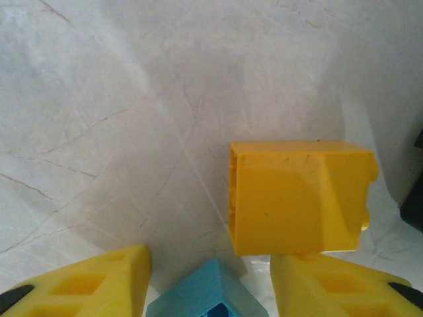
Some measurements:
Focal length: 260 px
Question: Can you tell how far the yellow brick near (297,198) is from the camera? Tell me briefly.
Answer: Estimated at 7.4 centimetres.

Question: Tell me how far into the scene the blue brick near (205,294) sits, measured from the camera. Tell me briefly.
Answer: It's about 8.0 centimetres away.

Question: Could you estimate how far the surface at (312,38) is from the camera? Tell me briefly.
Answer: 7.6 centimetres.

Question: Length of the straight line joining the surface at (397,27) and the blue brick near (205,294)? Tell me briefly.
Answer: Roughly 10.0 centimetres in a straight line.

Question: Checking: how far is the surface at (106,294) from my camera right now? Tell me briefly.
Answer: Roughly 5.9 centimetres from the viewpoint.

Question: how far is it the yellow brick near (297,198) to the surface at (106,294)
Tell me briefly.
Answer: Around 5.5 centimetres.

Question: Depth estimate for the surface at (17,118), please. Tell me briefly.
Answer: Estimated at 7.8 centimetres.

